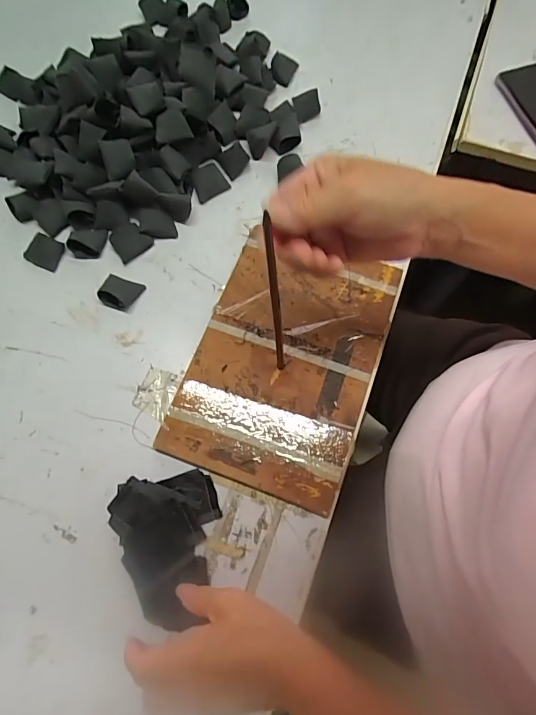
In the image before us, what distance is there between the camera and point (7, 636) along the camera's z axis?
0.34m

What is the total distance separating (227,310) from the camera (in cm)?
42.7

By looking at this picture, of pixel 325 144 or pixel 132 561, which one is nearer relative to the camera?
pixel 132 561

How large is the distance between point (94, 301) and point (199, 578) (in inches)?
12.02

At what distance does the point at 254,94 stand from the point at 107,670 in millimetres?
633

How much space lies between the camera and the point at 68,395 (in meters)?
0.41

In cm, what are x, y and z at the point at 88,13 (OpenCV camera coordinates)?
(-36.3, -69.5, 80.4)

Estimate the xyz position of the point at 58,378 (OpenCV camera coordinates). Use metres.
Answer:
(-0.221, 0.022, 0.419)

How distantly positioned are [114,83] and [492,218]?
1.612ft

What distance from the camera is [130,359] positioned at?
423 millimetres

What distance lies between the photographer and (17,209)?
0.47m

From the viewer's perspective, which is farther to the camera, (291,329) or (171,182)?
(171,182)

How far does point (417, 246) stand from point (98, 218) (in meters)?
0.38

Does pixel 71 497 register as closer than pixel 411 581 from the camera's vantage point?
No

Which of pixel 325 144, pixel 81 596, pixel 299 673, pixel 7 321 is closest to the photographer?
pixel 299 673

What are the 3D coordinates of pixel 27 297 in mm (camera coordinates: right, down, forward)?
(-273, -68, 451)

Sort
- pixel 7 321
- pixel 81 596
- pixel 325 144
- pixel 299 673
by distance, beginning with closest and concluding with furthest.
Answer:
pixel 299 673 < pixel 81 596 < pixel 7 321 < pixel 325 144

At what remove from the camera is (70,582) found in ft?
1.16

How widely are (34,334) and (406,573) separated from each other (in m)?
0.43

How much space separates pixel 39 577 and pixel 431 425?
14.98 inches

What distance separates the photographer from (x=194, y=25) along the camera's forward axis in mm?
541

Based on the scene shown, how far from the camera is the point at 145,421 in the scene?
401mm

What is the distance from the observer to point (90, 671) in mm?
328
